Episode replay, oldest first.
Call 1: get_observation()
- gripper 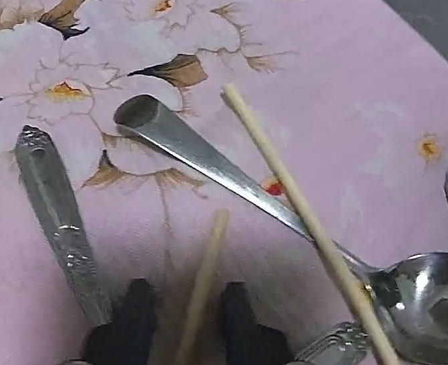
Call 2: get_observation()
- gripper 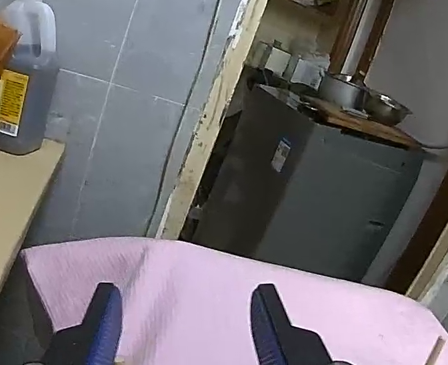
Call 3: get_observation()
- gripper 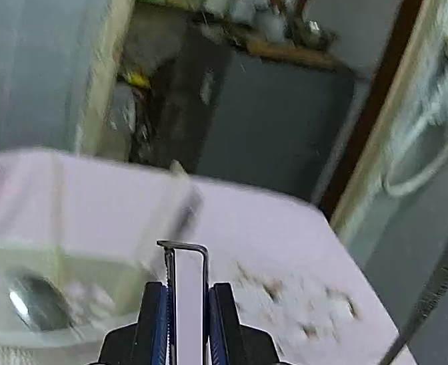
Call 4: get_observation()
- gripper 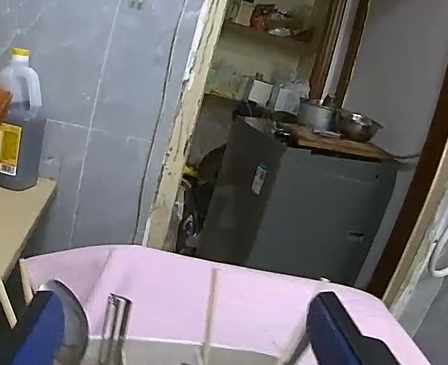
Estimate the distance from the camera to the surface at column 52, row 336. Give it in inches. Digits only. 4.0
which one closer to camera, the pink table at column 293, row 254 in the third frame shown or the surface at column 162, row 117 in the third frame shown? pink table at column 293, row 254 in the third frame shown
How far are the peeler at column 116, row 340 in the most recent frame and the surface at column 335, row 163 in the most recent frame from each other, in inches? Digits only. 45.3
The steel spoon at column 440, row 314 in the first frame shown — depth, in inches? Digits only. 5.0
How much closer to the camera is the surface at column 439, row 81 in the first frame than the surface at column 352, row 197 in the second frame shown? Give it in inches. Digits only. 42.4
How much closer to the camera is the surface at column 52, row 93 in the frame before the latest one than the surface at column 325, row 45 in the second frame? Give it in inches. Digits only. 48.6
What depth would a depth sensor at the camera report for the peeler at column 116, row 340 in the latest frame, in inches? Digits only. 10.3
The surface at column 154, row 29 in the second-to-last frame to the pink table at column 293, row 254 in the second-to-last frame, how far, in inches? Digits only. 67.4
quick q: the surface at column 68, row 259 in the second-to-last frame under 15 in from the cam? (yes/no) yes
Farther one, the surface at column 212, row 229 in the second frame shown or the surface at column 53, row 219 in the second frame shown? surface at column 212, row 229 in the second frame shown
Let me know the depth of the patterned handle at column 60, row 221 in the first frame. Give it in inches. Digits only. 5.1
